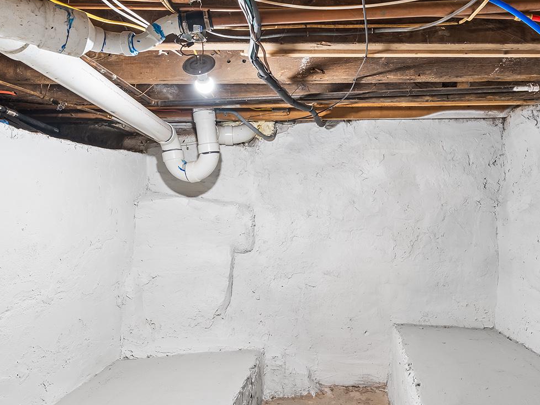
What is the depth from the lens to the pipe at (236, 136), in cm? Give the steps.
Edge pixels: (217, 135), (255, 133)
True size across the view: about 23.7 cm
Size in the image = sqrt((255 - 217)^2 + (135 - 133)^2) = 38 px
Focal length: about 440 px
Distance from the camera = focal length * true size / size in the image = 440 * 23.7 / 38 = 274.4 cm
